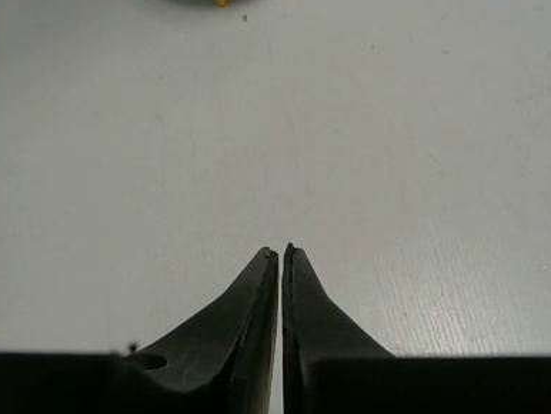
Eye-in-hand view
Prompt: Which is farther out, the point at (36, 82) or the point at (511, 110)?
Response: The point at (36, 82)

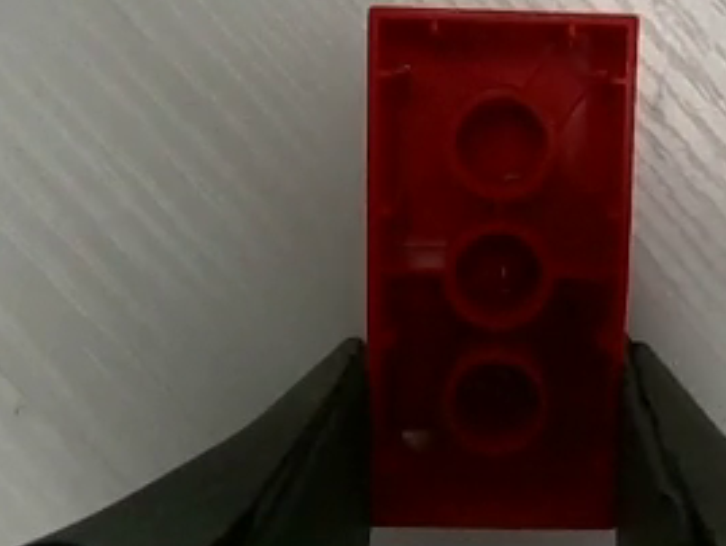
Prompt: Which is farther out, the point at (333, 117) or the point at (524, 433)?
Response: The point at (333, 117)

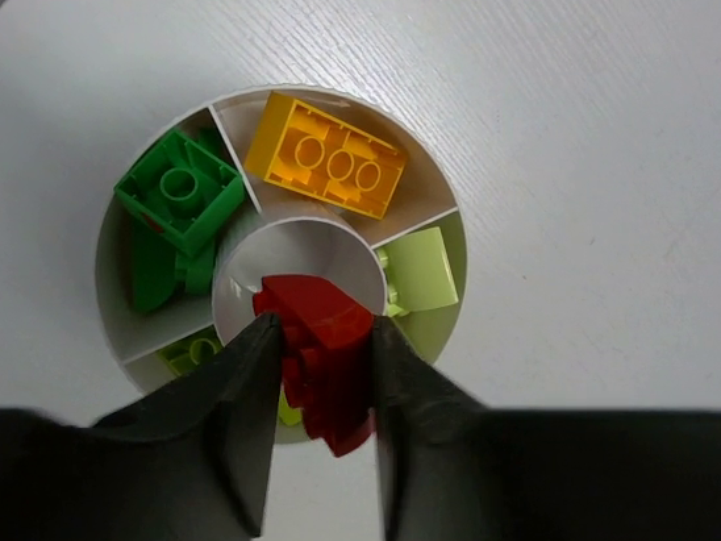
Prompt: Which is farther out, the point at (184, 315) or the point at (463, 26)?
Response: The point at (463, 26)

